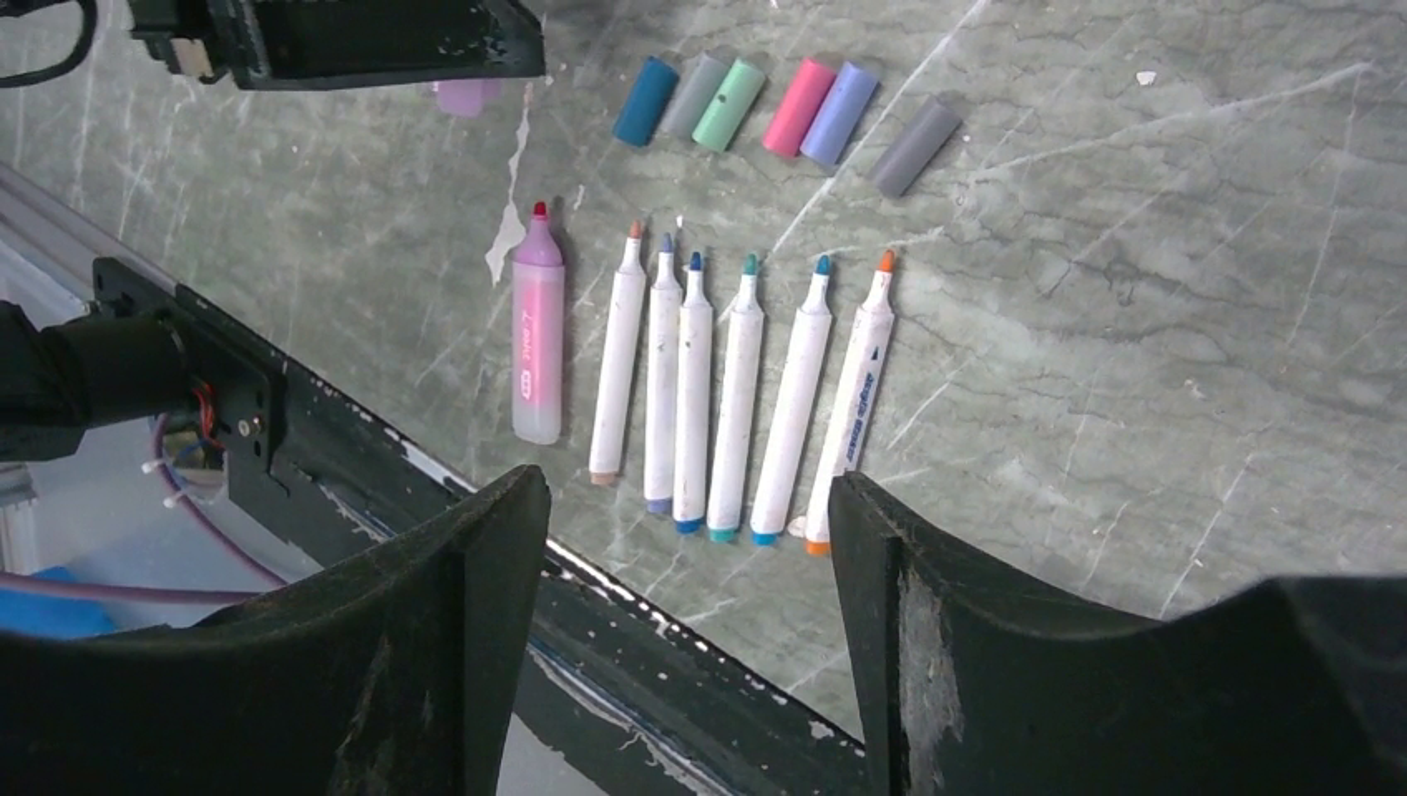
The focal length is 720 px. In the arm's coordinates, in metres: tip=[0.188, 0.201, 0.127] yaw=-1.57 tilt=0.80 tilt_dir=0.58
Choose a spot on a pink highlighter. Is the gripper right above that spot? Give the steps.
Pink highlighter: at (540, 274)
Where the gripper would land: (861, 385)
Error right in the picture ≈ -0.135 m
Error up in the picture ≈ 0.033 m
Picture right, in the arm's axes = (cos(yaw), sin(yaw)) = (cos(-1.57), sin(-1.57)) = (0.001, -1.000)
Picture up, in the arm's axes = (-sin(yaw), cos(yaw)) = (1.000, 0.001)
Move = error right × picture right + error up × picture up = -0.135 × (0.001, -1.000) + 0.033 × (1.000, 0.001) = (0.033, 0.135) m
New position = tip + move = (0.188, 0.201) + (0.033, 0.135) = (0.221, 0.336) m
Length of the move = √(0.033² + 0.135²) = 0.139 m
Lined up (within 0.02 m)? 0.139 ≥ 0.02, so no
